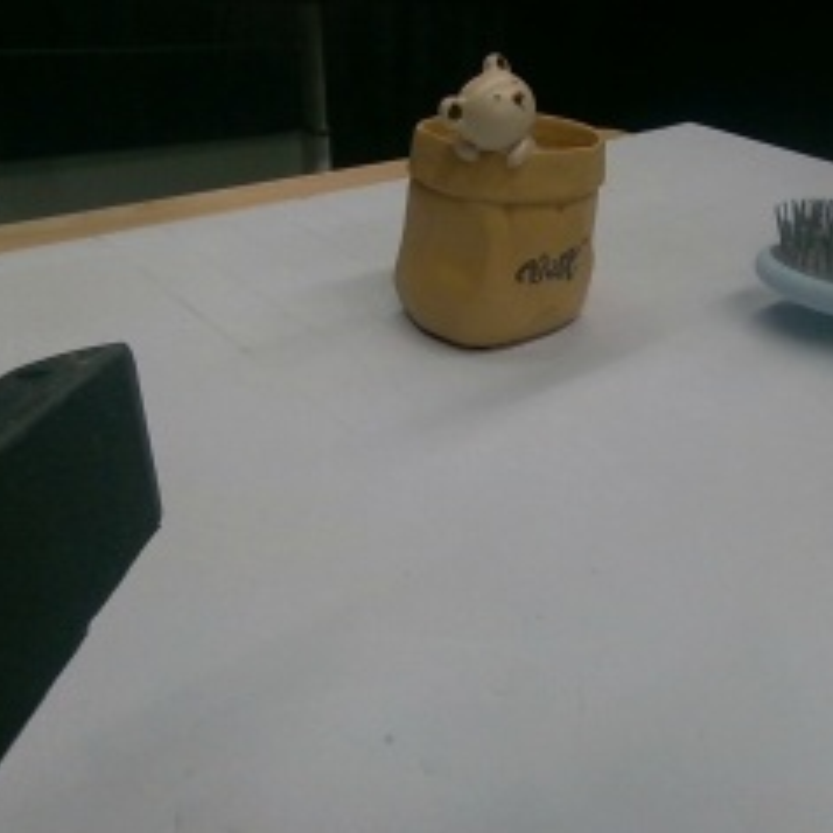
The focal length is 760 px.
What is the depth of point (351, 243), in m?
0.40
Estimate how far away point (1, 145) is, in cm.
143.7
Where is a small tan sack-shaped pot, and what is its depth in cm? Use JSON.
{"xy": [498, 239], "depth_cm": 28.0}
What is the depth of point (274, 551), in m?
0.20
